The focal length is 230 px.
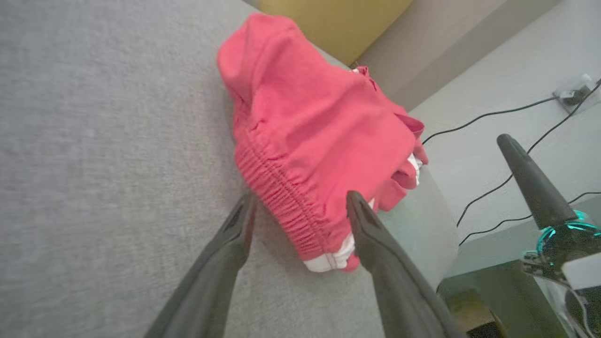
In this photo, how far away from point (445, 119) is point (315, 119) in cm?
85.8

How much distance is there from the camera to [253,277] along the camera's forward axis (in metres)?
0.13

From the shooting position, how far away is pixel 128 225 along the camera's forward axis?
0.10m

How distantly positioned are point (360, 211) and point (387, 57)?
29.21 inches

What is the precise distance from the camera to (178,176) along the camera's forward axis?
12.4 cm

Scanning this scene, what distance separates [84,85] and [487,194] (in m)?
0.95

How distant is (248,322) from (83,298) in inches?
2.90

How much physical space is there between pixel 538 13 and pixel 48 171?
105.1cm

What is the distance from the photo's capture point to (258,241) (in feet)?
0.46

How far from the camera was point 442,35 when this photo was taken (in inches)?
23.33

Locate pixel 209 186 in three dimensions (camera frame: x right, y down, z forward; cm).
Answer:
(-5.4, 0.4, 13.4)

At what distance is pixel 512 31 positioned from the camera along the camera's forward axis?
638mm

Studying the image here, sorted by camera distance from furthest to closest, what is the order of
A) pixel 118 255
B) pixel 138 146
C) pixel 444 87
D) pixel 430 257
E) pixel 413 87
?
pixel 444 87 → pixel 413 87 → pixel 430 257 → pixel 138 146 → pixel 118 255

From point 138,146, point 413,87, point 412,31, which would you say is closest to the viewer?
point 138,146

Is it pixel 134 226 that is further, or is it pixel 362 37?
pixel 362 37

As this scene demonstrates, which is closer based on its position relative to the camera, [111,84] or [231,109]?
[111,84]

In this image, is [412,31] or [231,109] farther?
[412,31]

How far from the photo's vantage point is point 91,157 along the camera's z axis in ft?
0.33

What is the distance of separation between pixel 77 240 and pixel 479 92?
986 millimetres

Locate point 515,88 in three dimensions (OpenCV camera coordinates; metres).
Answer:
(0.657, -0.278, 0.672)

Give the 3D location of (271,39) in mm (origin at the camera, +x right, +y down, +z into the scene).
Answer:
(-16, -76, 124)

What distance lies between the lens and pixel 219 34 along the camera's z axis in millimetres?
211

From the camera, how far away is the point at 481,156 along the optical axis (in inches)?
28.93
